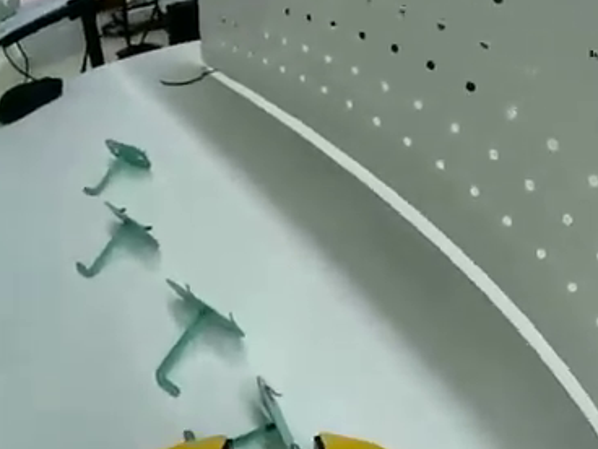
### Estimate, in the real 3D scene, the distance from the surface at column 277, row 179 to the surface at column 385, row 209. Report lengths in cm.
approximately 7.7 cm

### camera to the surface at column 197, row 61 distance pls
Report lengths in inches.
approximately 16.1 in

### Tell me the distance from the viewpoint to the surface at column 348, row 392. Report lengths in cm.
approximately 13.8 cm

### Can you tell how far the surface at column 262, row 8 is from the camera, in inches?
approximately 9.8 in

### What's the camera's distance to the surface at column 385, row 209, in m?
approximately 0.227 m

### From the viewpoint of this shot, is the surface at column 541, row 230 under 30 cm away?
yes

